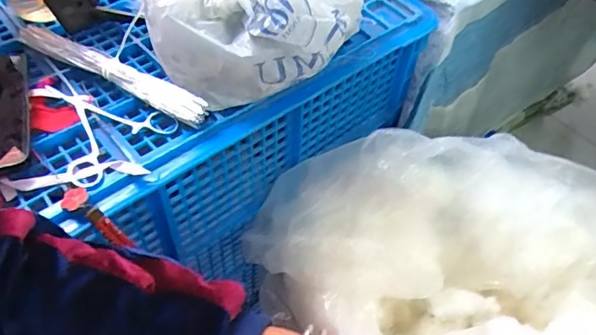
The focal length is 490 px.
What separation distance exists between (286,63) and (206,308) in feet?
0.864

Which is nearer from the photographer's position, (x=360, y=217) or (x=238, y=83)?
(x=238, y=83)

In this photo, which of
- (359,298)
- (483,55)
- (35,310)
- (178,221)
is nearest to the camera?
(35,310)

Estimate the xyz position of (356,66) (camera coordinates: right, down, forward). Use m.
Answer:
(0.068, -0.118, 0.559)

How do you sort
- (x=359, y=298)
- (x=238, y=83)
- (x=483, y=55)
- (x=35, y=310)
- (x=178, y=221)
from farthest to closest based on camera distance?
(x=483, y=55), (x=359, y=298), (x=178, y=221), (x=238, y=83), (x=35, y=310)

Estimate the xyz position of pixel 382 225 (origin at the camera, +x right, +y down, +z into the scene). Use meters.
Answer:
(0.099, 0.067, 0.570)

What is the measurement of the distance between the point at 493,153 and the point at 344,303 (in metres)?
0.248

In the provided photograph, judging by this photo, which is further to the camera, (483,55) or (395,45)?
(483,55)

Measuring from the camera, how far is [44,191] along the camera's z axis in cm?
42.5

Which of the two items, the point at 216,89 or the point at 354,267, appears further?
the point at 354,267

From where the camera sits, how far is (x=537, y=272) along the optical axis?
0.622m

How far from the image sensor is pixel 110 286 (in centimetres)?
30.5

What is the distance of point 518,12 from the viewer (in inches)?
29.60

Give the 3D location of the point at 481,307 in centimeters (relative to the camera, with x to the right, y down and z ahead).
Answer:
(22.8, 17.4, 61.2)

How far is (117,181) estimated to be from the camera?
0.431m

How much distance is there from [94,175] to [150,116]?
80 millimetres

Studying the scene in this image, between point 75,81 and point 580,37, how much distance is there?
1.043 m

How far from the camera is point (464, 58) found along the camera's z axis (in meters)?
0.696

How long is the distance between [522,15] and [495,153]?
1.070 ft

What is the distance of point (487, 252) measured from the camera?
63.4cm

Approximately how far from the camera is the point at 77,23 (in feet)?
1.904

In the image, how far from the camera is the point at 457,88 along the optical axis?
2.408ft

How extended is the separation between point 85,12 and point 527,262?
626mm
